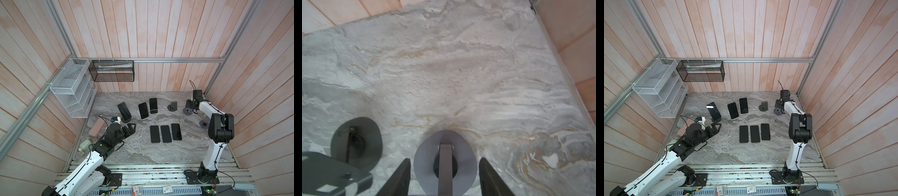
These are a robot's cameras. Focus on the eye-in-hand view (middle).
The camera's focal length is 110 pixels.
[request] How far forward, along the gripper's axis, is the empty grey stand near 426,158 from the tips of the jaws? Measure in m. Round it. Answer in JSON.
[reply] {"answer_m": 0.05}
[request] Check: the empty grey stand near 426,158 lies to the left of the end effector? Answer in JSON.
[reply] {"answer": true}
